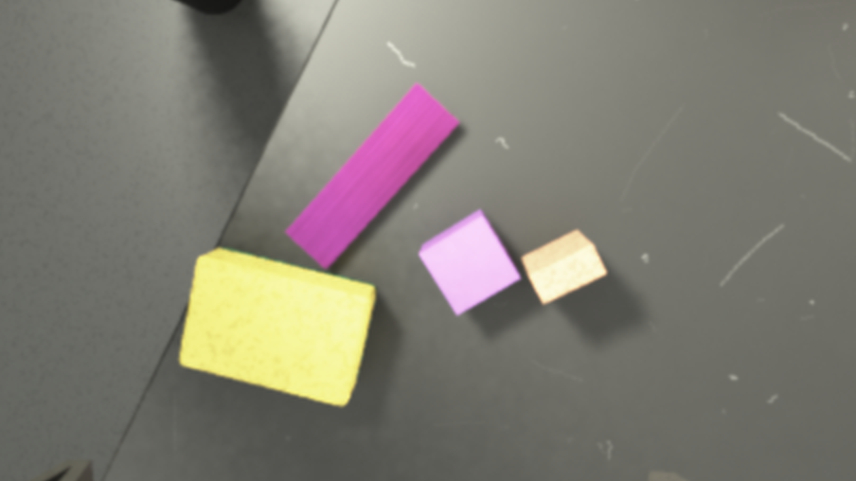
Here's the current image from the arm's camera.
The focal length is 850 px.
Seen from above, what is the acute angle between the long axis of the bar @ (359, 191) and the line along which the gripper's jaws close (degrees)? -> Approximately 49°.
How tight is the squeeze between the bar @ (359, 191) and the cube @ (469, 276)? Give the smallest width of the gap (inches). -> Approximately 1 in.
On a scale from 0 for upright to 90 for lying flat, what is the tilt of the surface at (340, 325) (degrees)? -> Approximately 90°.
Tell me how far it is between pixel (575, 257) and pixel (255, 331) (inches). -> Approximately 6 in.
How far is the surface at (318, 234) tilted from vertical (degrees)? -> Approximately 90°.
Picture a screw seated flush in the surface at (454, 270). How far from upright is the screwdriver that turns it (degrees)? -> Approximately 0°.
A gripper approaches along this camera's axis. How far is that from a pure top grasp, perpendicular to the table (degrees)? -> Approximately 8°.
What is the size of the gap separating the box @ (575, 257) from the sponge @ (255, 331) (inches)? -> Approximately 3 in.
